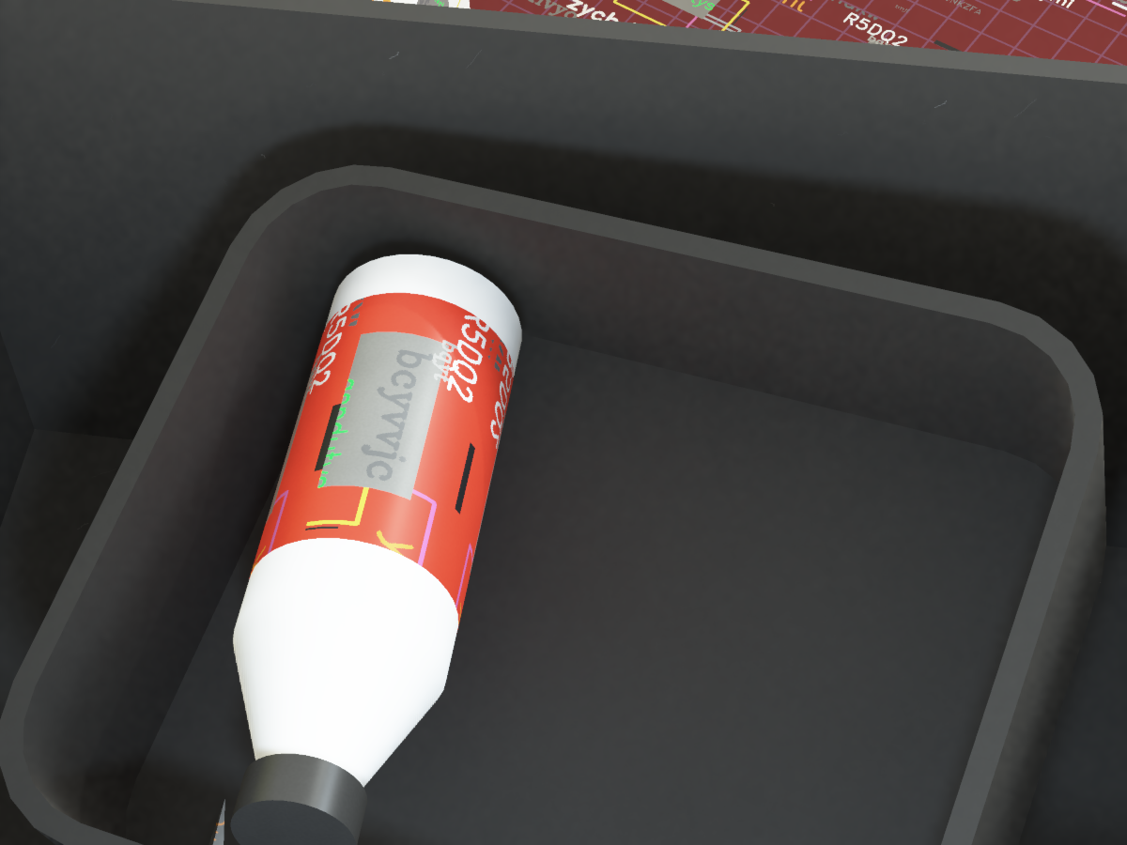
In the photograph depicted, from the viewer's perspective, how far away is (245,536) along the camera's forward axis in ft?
2.230

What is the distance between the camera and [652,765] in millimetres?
624

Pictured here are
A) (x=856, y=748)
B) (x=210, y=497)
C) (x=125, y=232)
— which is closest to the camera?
(x=856, y=748)

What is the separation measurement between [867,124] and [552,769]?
0.196 metres

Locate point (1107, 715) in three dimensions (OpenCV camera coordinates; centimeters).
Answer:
(17.4, 9.4, 76.6)

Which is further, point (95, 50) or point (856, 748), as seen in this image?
point (95, 50)

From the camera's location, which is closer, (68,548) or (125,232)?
(125,232)

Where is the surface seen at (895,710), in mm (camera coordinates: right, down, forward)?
(86, 74, 617)

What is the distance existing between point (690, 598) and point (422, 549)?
89mm

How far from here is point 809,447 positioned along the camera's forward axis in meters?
0.658

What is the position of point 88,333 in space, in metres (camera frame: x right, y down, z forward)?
(-0.158, -0.029, 0.795)

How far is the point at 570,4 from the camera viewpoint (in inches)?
89.52

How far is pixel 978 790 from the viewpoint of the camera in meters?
0.531

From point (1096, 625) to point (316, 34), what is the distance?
1.062ft

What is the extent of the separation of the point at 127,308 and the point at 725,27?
153.6 centimetres

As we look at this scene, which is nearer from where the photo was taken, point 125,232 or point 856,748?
point 856,748

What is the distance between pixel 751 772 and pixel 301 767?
127mm

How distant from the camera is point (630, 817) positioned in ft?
2.030

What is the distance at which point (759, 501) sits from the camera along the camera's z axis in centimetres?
65.3

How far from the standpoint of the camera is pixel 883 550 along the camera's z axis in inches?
25.15

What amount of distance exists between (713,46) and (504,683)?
0.181 metres

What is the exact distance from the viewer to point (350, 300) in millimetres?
649

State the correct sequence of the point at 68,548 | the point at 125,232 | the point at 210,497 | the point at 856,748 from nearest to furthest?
the point at 856,748 → the point at 210,497 → the point at 125,232 → the point at 68,548
